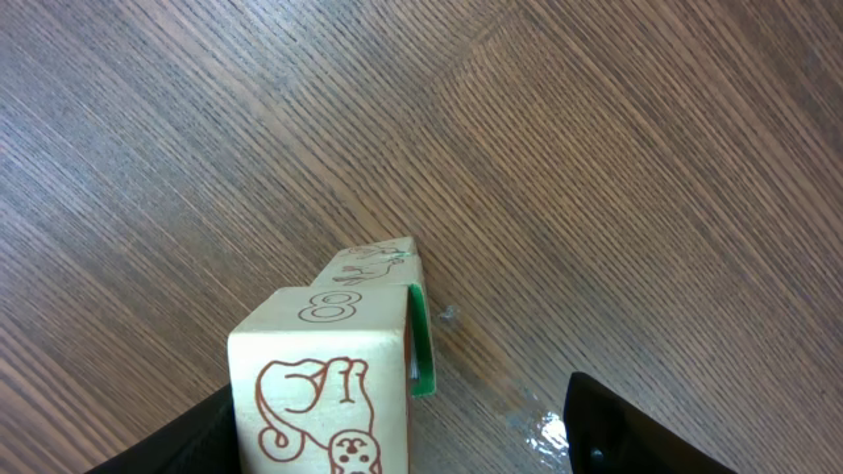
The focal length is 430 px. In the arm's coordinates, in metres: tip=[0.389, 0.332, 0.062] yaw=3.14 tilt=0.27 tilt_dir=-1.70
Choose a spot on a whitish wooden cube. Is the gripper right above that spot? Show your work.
Whitish wooden cube: pixel (320, 342)
Spot straight below the gripper: (416, 392)
Gap right in the picture ≈ -0.017 m
Gap up in the picture ≈ 0.020 m
Picture right, in the arm's axes = (cos(yaw), sin(yaw)) = (cos(3.14), sin(3.14)) = (-1.000, 0.002)
Picture up, in the arm's axes = (-sin(yaw), cos(yaw)) = (-0.002, -1.000)
Move = gap right * picture right + gap up * picture up = -0.017 * (-1.000, 0.002) + 0.020 * (-0.002, -1.000) = (0.017, -0.020) m
Goal = tip + move = (0.389, 0.332) + (0.017, -0.020) = (0.406, 0.312) m
Distance to move = sqrt(0.017^2 + (-0.020)^2) = 0.026 m
Lined up (within 0.02 m)? 0.026 >= 0.02, so no
